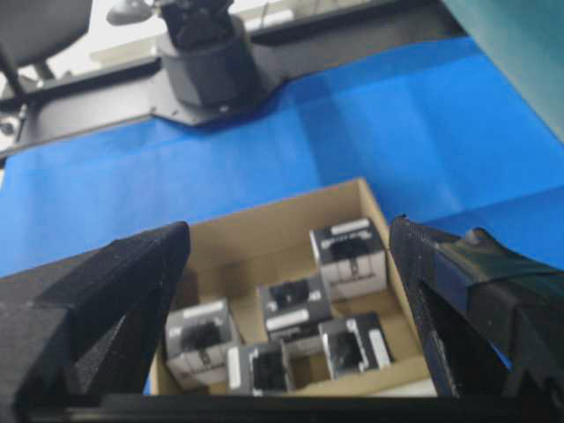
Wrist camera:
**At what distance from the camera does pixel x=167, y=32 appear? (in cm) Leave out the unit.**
76.5

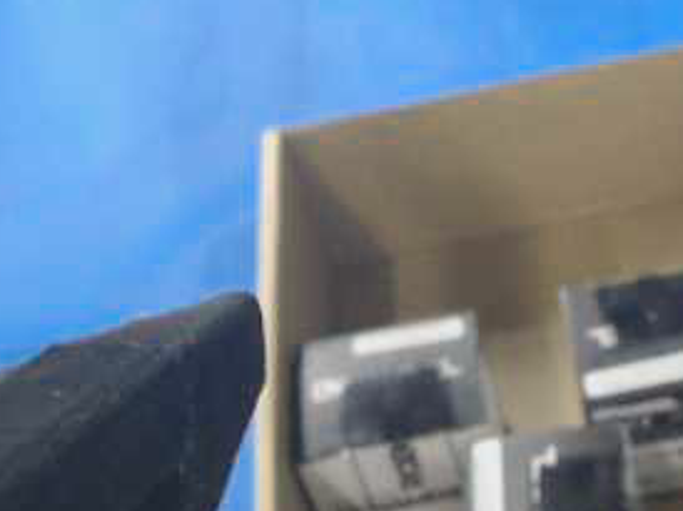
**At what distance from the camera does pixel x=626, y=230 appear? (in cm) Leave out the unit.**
58.4

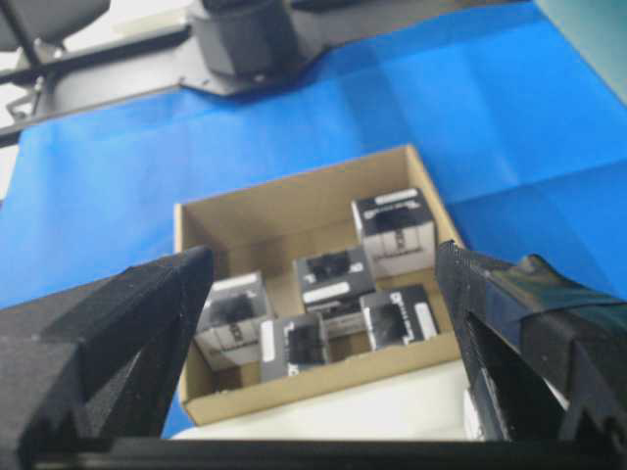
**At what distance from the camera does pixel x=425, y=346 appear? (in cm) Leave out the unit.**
42.6

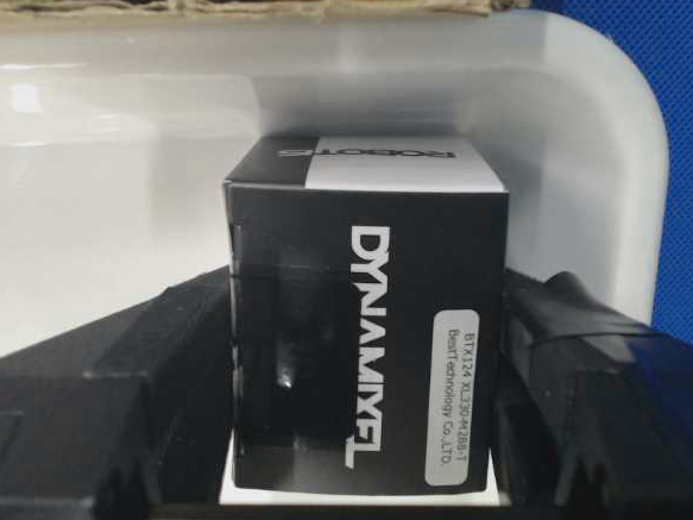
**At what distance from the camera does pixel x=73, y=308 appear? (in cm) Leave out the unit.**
18.5

